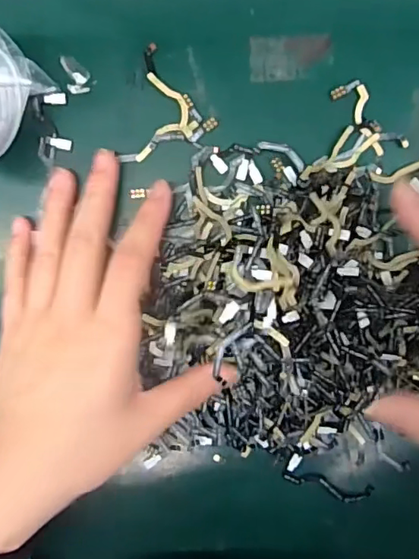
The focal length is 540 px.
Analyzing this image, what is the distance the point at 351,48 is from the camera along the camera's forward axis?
28.7 centimetres

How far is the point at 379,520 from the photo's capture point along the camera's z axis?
309 mm

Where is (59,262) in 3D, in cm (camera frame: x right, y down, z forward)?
(-7.5, -0.8, 27.2)

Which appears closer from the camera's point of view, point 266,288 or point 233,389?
point 266,288

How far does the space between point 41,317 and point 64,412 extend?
1.91 inches

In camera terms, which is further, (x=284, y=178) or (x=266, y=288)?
(x=284, y=178)

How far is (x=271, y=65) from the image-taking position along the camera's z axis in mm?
289

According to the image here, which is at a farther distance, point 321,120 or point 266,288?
point 321,120

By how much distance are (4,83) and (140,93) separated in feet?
0.231

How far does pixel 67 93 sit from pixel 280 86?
113 mm

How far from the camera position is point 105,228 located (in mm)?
274

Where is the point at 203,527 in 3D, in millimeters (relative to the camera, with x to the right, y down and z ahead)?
(-4, 145, 310)

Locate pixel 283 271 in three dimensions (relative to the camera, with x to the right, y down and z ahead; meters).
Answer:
(0.036, -0.004, 0.264)

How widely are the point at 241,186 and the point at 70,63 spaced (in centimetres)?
11.1

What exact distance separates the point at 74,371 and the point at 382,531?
0.205m

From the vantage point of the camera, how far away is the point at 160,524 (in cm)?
31.0

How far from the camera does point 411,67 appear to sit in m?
0.287

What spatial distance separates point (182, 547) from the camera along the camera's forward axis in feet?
1.017

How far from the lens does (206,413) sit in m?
0.298

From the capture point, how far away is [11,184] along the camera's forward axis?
296mm

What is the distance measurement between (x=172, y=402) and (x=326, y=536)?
0.134m
